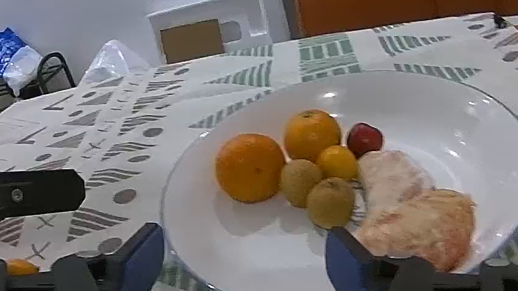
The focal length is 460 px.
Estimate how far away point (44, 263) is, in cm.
28.7
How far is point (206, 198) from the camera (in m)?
0.268
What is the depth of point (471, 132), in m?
0.245
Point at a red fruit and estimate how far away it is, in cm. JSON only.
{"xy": [363, 138], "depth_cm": 27.5}
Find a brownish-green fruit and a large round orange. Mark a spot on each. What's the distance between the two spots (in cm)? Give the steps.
Brownish-green fruit: at (333, 196), depth ≈ 23.4 cm
Large round orange: at (247, 160), depth ≈ 26.6 cm
Offset in the image plane ≈ 4.7 cm
Depth offset = 26.6 - 23.4 = 3.2 cm
Straight-line distance = √(offset in the image plane² + depth offset²) = √(4.7² + 3.2²) = 5.7 cm
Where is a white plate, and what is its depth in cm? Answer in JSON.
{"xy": [261, 254], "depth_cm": 24.0}
